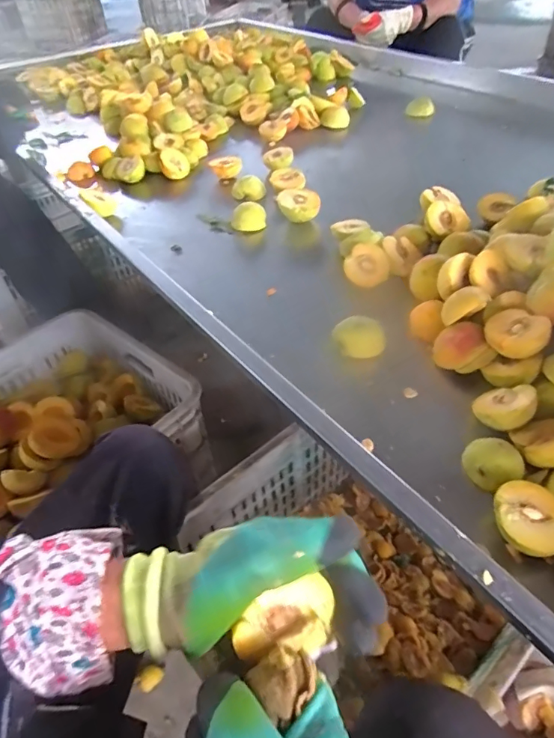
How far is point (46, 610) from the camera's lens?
0.868 ft

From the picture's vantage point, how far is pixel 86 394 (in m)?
0.827

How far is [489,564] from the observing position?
34.3cm

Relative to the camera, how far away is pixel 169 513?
460 mm

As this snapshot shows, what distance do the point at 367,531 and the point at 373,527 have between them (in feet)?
0.069

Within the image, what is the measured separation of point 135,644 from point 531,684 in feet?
1.620

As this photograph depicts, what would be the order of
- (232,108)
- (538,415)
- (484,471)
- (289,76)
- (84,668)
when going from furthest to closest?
1. (289,76)
2. (232,108)
3. (538,415)
4. (484,471)
5. (84,668)

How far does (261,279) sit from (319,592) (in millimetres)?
495

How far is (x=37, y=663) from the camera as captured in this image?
27.4 cm

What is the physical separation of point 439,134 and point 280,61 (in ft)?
1.986

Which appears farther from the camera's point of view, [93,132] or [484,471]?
[93,132]

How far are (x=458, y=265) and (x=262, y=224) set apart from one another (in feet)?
1.195

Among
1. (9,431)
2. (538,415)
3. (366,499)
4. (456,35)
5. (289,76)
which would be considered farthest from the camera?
(456,35)

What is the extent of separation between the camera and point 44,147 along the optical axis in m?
1.167

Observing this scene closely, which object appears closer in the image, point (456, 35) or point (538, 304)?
point (538, 304)

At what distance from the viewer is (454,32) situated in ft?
5.432

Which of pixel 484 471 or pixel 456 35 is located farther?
pixel 456 35

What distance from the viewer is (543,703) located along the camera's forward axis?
54.1cm

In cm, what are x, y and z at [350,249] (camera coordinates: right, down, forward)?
(10.5, -16.9, 67.4)

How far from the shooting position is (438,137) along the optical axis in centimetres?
109.9

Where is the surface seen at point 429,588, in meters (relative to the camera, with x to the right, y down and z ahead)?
(0.229, 0.330, 0.715)

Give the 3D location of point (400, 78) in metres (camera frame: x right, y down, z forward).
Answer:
(0.375, -0.878, 1.439)

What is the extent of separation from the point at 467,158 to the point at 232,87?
614 millimetres
